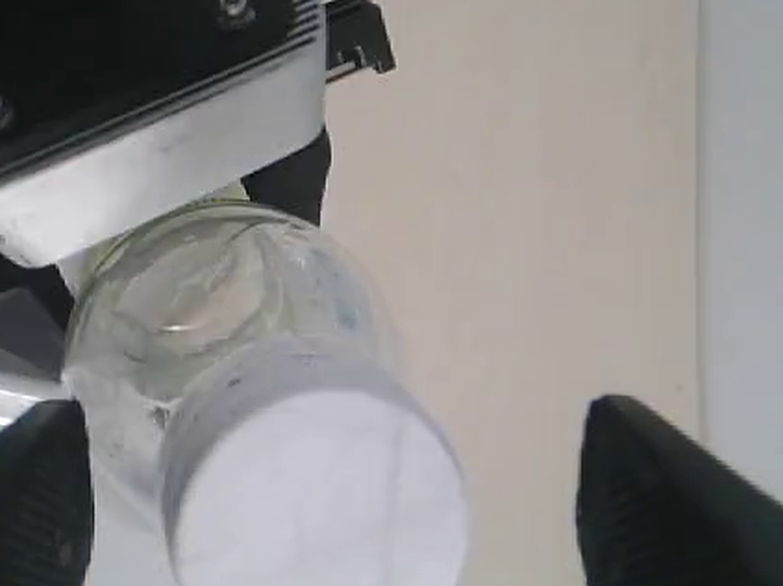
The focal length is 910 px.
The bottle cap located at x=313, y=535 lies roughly 0.9 cm from the fingertips.
